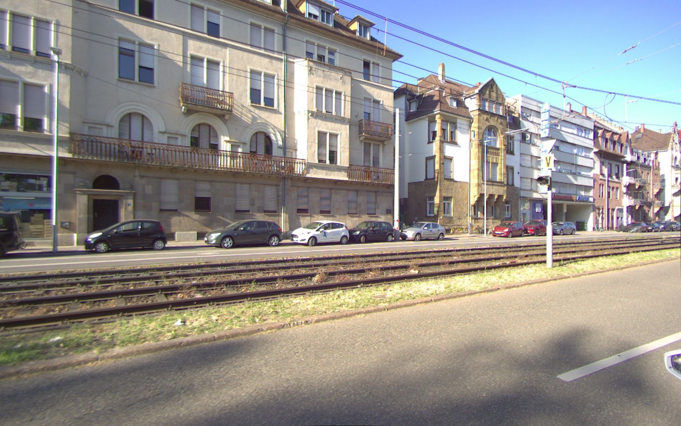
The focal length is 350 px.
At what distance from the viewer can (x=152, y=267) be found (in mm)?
9625

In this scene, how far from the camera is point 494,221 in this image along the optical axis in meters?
39.2

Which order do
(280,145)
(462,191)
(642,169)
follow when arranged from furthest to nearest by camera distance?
(642,169), (462,191), (280,145)

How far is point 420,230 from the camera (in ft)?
88.7

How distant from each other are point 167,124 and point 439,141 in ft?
80.3

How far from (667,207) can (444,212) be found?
68379mm

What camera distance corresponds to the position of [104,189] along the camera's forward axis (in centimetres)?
1923

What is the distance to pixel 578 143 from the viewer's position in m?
51.5

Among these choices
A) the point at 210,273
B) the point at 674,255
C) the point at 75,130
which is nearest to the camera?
the point at 210,273

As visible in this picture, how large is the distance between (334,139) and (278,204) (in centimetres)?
662

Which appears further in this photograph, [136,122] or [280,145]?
[280,145]

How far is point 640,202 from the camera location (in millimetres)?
65345

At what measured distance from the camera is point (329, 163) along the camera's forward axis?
26776 millimetres

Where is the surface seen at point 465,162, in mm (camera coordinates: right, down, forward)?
(13000, -5422, 36957)

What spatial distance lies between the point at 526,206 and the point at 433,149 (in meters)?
17.5

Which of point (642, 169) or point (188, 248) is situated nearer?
point (188, 248)

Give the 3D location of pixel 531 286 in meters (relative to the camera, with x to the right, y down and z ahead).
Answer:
(4.01, 1.45, 7.44)

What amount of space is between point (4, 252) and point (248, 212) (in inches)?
484

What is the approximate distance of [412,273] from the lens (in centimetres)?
900

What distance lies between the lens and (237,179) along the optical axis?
77.4 ft

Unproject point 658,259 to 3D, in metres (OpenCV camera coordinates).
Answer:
(11.05, 1.47, 12.25)

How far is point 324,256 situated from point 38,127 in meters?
16.3

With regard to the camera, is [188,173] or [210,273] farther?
[188,173]
